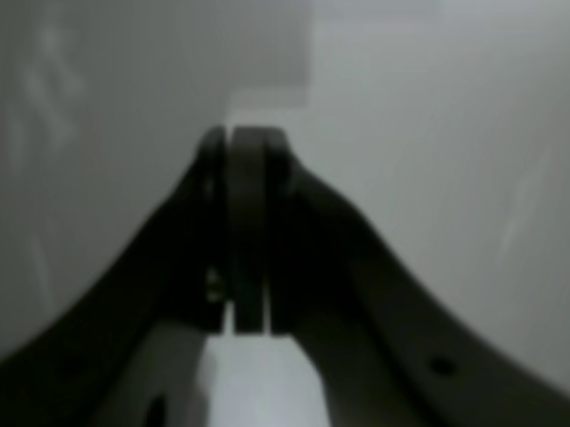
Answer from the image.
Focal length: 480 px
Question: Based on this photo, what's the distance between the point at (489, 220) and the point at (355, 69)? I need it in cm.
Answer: Somewhere around 8.7 centimetres.

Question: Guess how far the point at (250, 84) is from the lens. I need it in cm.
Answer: About 19.2 centimetres from the camera.

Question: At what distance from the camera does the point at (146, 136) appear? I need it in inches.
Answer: It's 7.4 inches away.

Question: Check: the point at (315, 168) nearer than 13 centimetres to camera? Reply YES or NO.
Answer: NO.

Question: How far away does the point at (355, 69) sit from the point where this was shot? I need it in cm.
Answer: It's about 19.8 centimetres away.

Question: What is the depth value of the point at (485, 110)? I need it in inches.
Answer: The camera is 8.1 inches from the point at (485, 110).

